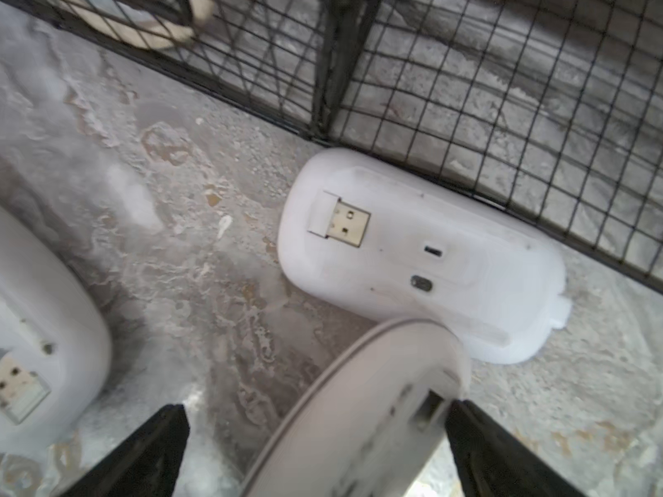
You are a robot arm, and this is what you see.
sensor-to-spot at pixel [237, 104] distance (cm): 11.9
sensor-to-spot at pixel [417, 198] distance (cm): 10.2
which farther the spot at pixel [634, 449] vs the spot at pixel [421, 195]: spot at pixel [634, 449]
